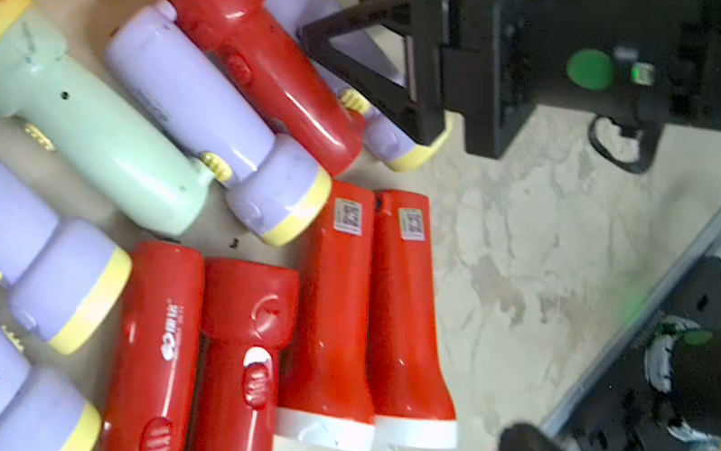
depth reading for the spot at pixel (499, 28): 23.8 centimetres
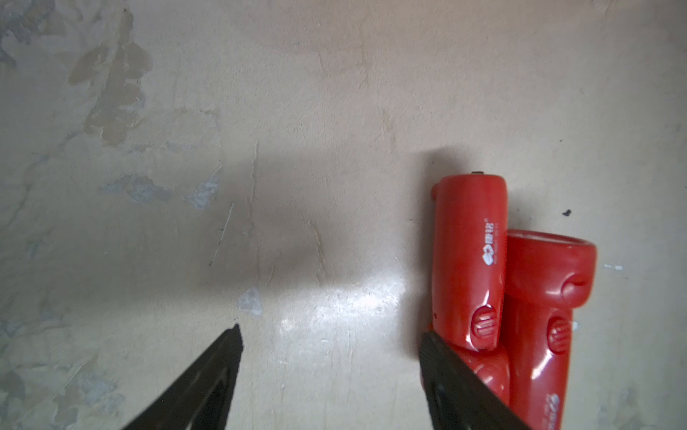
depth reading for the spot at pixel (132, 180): 14.5 centimetres
